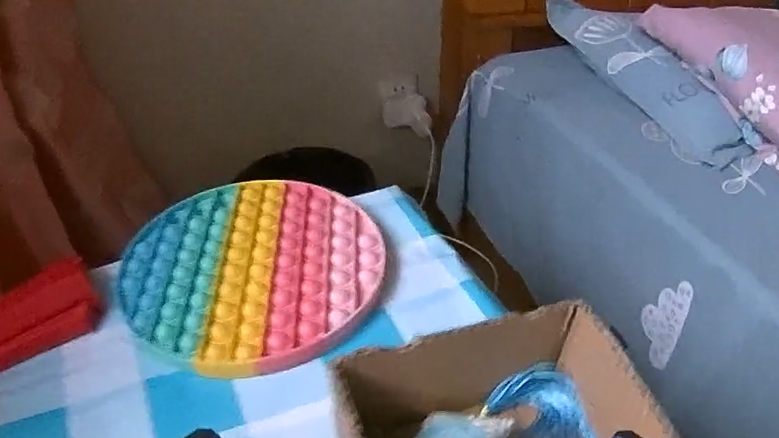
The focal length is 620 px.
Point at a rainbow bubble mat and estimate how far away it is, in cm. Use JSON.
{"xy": [251, 273], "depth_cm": 40.9}
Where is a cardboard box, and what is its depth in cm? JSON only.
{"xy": [464, 335], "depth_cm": 29.1}
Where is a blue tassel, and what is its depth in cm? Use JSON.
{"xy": [543, 406], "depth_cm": 32.7}
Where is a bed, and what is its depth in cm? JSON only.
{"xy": [714, 248], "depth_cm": 63.1}
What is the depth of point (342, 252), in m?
0.425
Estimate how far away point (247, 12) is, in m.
0.946
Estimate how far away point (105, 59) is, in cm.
88.1
